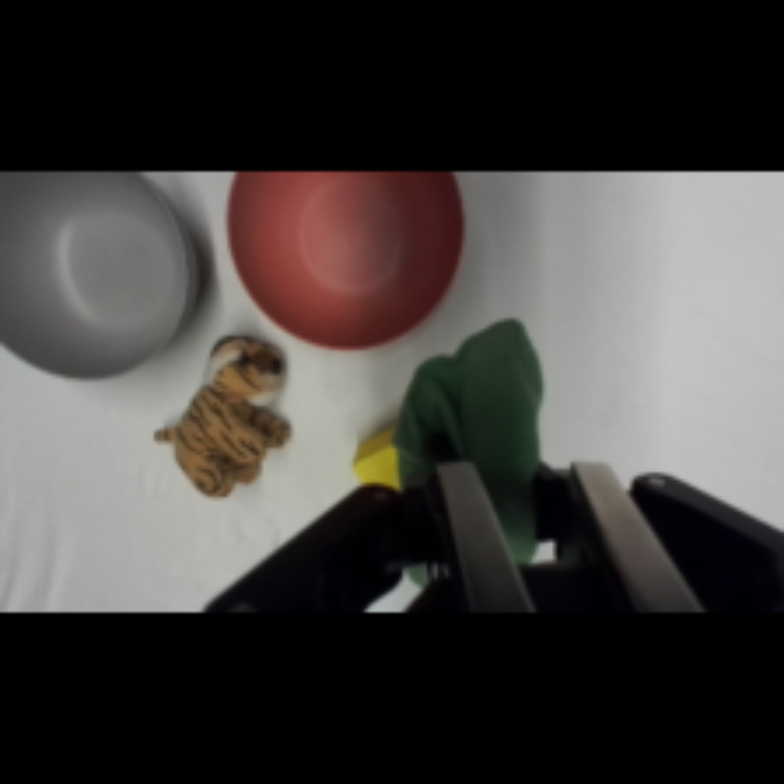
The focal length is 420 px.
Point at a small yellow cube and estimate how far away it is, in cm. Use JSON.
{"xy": [376, 460], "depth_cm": 35.8}
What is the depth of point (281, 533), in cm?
43.3
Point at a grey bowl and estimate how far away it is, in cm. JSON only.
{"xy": [99, 274], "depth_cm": 37.0}
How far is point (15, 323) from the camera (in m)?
0.338
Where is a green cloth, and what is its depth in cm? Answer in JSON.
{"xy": [481, 407], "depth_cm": 13.1}
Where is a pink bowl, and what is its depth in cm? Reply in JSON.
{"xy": [341, 260], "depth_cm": 36.5}
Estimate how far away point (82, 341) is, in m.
0.367
